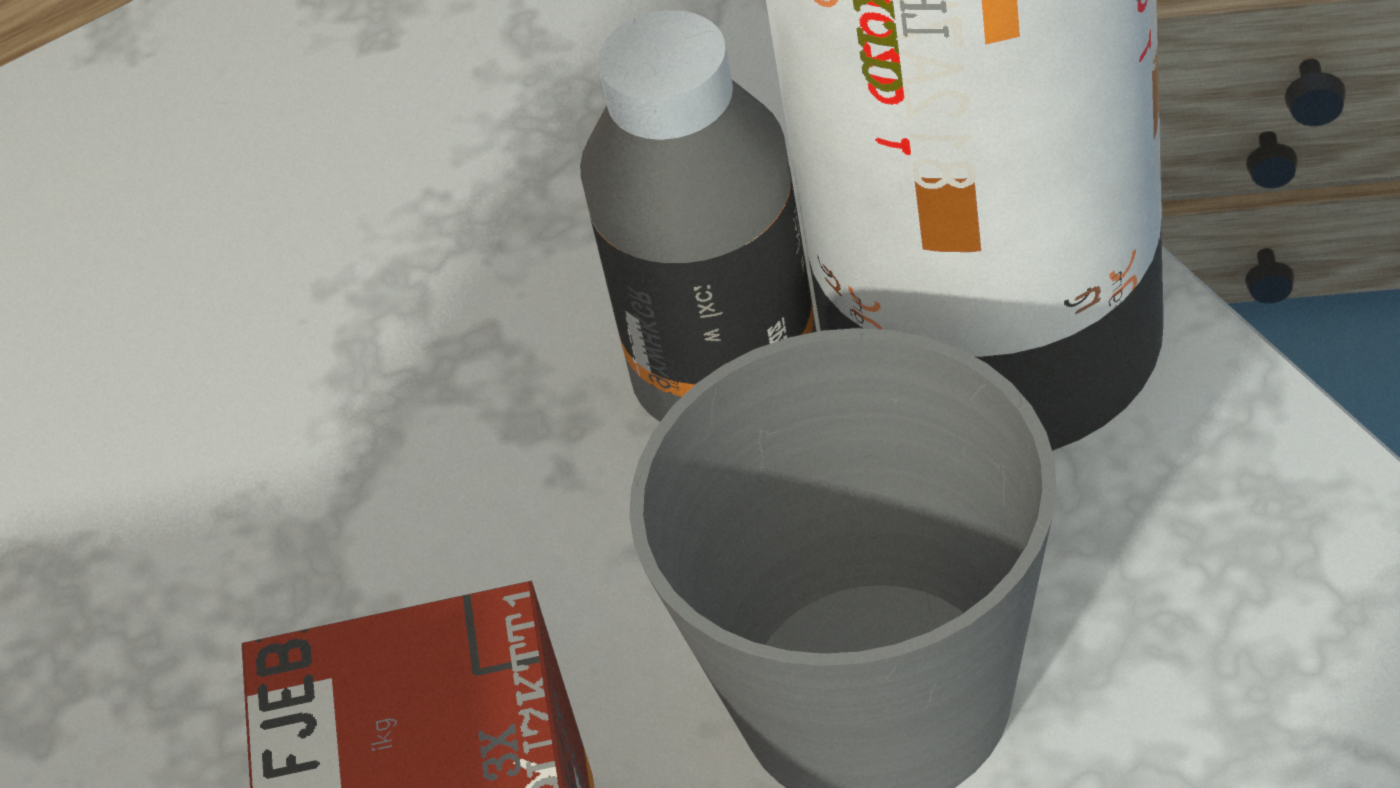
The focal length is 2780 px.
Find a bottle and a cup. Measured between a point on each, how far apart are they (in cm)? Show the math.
Bottle: pixel (690, 208), depth ≈ 65.4 cm
Cup: pixel (852, 551), depth ≈ 66.3 cm
Offset in the image plane ≈ 9.0 cm
Depth offset = 66.3 − 65.4 = 0.9 cm
Straight-line distance = √(offset in the image plane² + depth offset²) = √(9.0² + 0.9²) = 9.0 cm
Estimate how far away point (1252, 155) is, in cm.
152.1
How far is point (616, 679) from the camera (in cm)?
66.8
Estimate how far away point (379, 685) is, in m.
0.580
